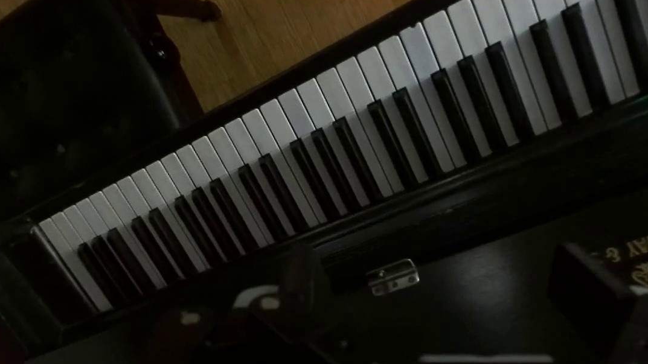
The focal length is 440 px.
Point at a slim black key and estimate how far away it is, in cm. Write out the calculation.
Location: (401, 95)
Endpoints: (398, 90), (436, 177)
Apparent span = √((436 − 398)² + (177 − 90)²) = 95 px
Real span ≈ 9.8 cm
Distance = focal length × real span ÷ apparent span = 440 × 9.8 ÷ 95 = 45.4 cm
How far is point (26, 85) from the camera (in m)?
0.83
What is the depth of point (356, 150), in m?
0.47
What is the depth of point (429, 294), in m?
0.37
